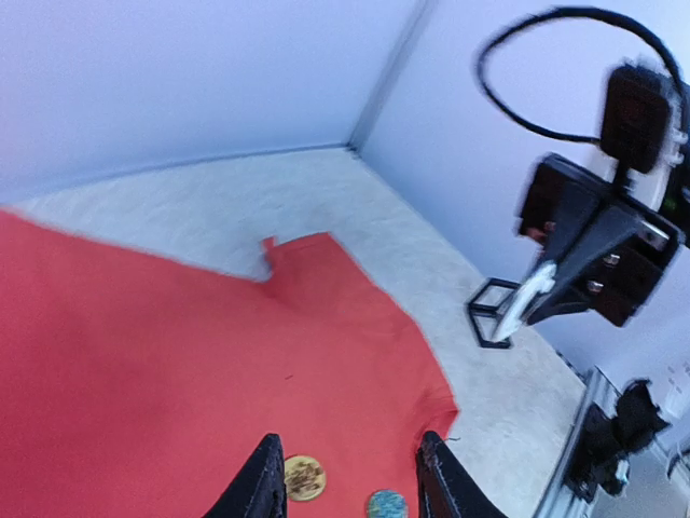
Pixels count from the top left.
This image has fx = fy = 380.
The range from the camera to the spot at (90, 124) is 41 cm.
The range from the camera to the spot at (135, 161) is 51 cm.
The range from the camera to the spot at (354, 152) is 89 cm.
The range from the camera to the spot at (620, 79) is 12 cm.
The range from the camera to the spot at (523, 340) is 60 cm.
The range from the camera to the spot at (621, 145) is 15 cm.
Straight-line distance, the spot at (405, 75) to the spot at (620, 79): 71 cm.
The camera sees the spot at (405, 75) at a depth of 76 cm.
